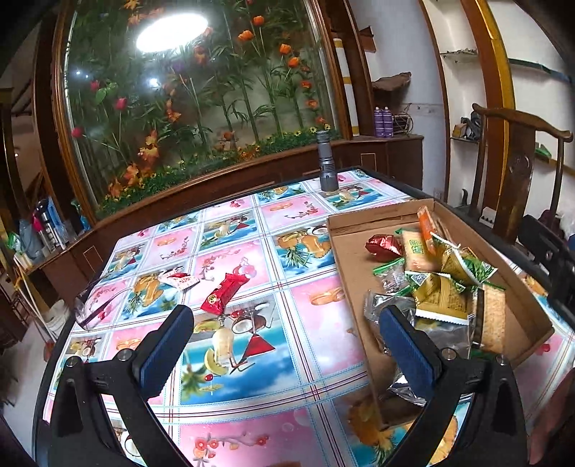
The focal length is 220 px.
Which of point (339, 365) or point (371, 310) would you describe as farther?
point (371, 310)

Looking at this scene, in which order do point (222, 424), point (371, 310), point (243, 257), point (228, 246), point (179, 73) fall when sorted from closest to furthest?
point (222, 424), point (371, 310), point (243, 257), point (228, 246), point (179, 73)

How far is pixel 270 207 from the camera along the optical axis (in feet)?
1.699

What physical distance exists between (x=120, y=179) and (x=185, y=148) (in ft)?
1.507

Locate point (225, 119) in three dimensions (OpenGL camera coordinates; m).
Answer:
(-0.367, 0.726, -1.138)

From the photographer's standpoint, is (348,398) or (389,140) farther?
(389,140)

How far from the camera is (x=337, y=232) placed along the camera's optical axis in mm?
348

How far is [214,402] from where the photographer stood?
0.160m

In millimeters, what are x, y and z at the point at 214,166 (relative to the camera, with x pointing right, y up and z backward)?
(-431, 445, -1214)

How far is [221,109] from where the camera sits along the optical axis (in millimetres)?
1094

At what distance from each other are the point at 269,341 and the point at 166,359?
0.158 metres

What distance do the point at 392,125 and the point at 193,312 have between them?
1538 mm

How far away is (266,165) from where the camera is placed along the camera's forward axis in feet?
4.101

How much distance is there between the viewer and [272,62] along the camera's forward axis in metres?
1.035

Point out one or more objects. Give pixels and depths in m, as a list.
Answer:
- table [251,251]: 0.368 m
- cardboard tray [354,276]: 0.268 m
- tablecloth [251,427]: 0.135 m
- red snack [226,292]: 0.272 m

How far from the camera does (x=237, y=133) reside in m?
1.199

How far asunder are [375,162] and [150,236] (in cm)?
137.6

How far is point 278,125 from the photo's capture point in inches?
49.52
